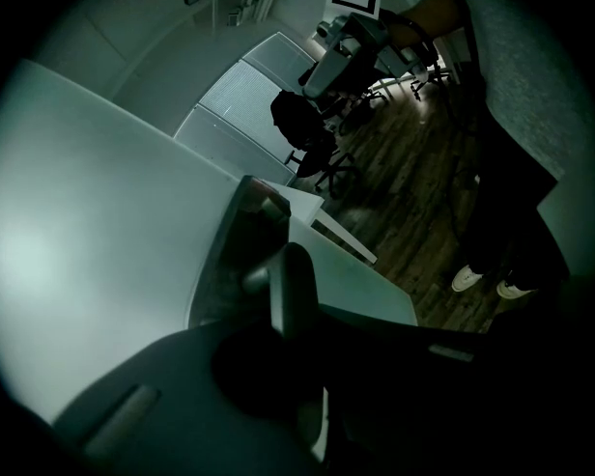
Estimate, in the real 3D scene, the distance from the surface at 279,161 to the surface at 287,159. (Unit: m) Round it. Just the number.
1.1

Could you check which is nearer to the camera, the surface at 371,125 or the surface at 397,133?
surface at 397,133

How far does the camera sit from the surface at 287,159 (m)? Round it. Just the number.
1.6

Range to the surface at 361,242 (m)? Round it. Just the number.
1.1

what is distance of the surface at 279,161 to the camera
(Unit: m) Round it. Just the number.
2.5

Who's farther from the camera here, the surface at 279,147 or the surface at 404,153?
surface at 279,147

